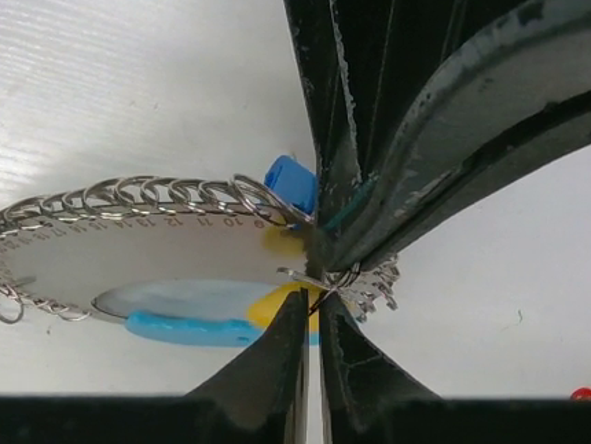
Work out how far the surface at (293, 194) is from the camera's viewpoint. ~5.8 inches.
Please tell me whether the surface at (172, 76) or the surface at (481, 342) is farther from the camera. The surface at (481, 342).
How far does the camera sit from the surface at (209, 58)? ~9.6 inches.
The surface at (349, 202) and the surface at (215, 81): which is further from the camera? The surface at (215, 81).
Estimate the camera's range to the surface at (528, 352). ~13.2 inches.
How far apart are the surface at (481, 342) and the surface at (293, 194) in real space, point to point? ~8.9 inches.
